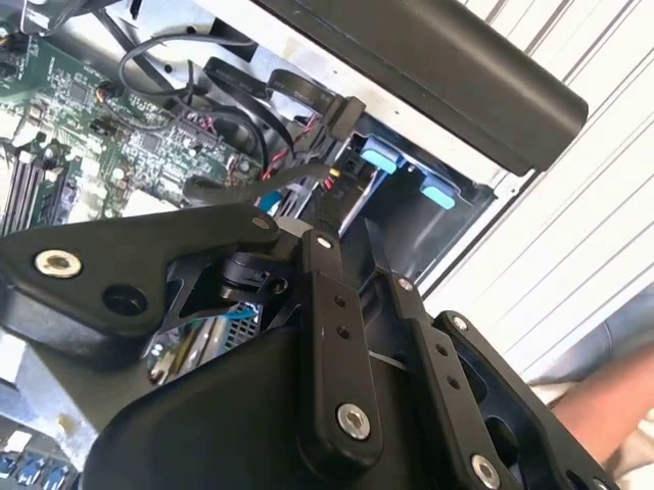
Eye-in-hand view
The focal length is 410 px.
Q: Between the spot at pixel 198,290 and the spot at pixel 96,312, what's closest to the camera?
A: the spot at pixel 96,312
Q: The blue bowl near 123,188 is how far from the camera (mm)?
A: no blue bowl in this image
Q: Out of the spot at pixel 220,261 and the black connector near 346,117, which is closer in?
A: the spot at pixel 220,261
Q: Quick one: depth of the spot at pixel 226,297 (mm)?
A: around 104 mm
